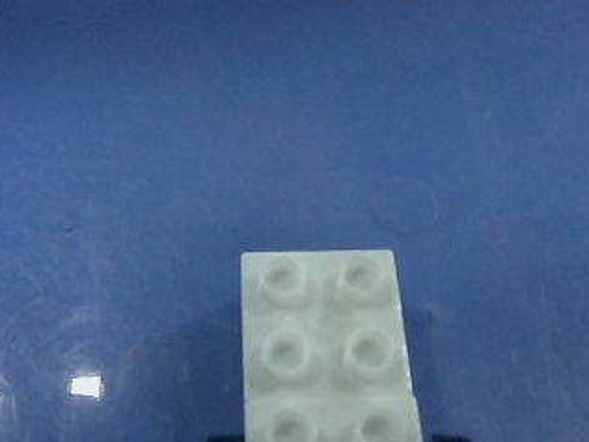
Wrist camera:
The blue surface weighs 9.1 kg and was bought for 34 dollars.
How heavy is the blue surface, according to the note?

9.1 kg

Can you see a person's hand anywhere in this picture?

No, there is no person's hand in view.

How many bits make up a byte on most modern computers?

Eight bits

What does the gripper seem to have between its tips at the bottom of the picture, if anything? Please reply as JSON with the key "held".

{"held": "white studded toy brick"}

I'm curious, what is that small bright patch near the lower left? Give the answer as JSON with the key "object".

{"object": "a reflection of light on the surface"}

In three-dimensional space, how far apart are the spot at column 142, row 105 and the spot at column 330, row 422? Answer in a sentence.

The spot at column 330, row 422 lies at a distance from the spot at column 142, row 105 of about 10.5 cm.

